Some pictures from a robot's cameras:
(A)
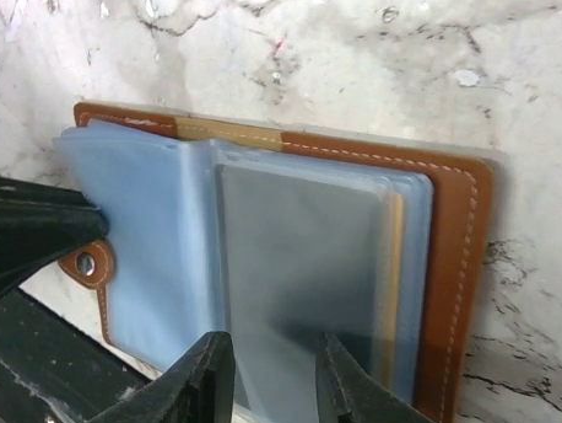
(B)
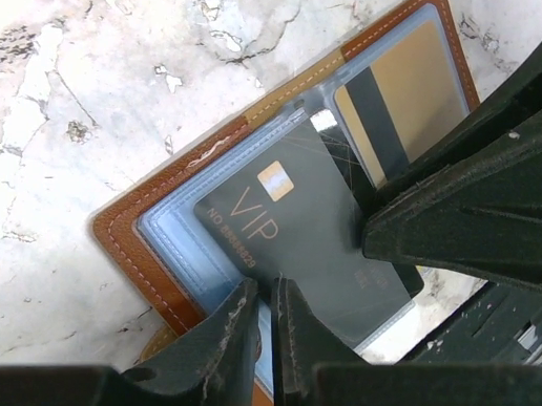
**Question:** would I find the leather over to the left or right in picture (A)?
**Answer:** right

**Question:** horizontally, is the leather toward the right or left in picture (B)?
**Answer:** left

